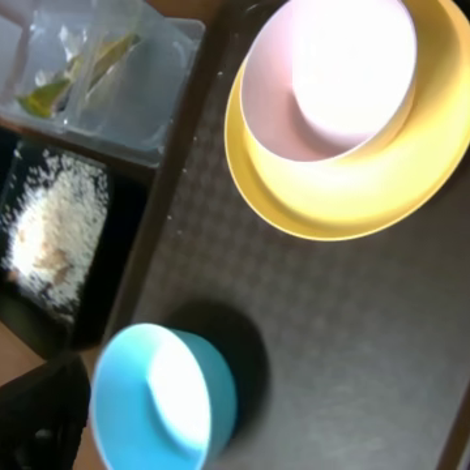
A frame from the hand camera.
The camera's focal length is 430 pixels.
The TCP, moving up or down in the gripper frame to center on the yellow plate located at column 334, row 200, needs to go 0.031m down.
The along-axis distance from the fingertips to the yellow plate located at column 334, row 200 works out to 0.208m.
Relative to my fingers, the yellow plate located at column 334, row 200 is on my right.
